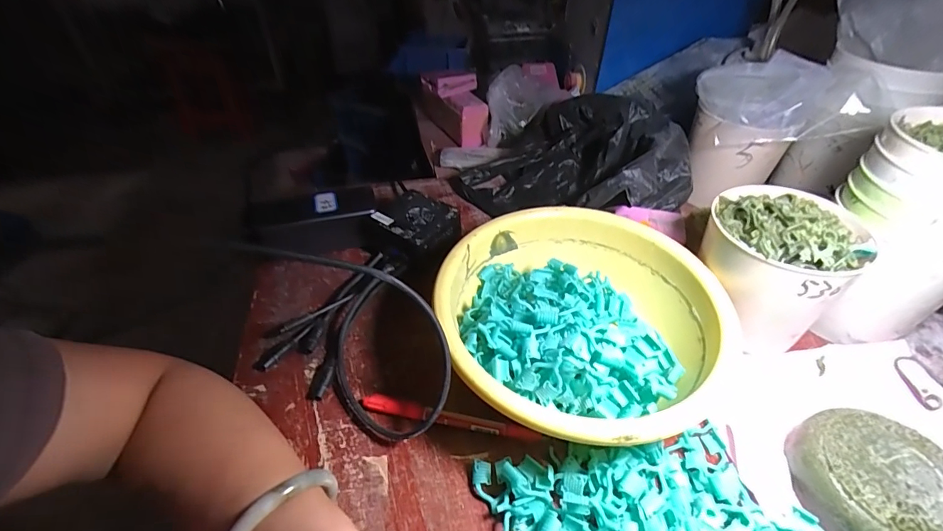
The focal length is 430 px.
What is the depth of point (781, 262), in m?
0.33
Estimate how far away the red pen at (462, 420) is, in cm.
34.1
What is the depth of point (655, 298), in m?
0.33
